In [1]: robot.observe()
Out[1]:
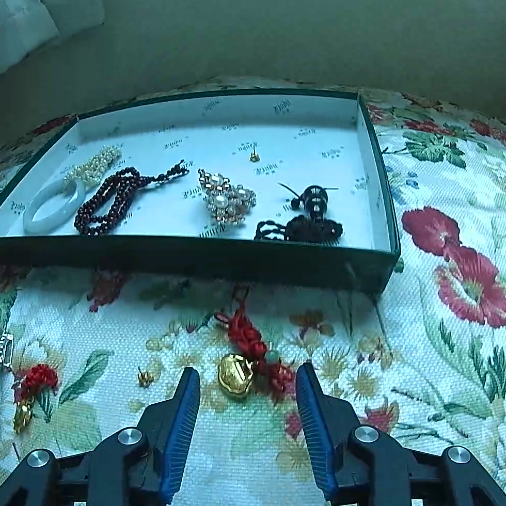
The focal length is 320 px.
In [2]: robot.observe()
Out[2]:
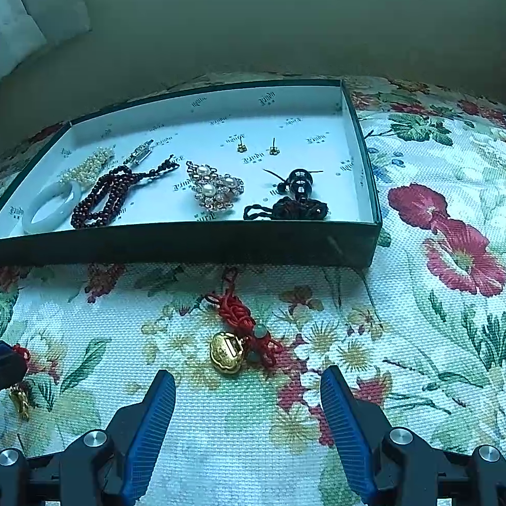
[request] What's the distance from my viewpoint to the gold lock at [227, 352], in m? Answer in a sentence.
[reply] That's 0.148 m.
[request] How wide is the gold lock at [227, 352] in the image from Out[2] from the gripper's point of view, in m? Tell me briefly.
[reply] Around 0.018 m across.
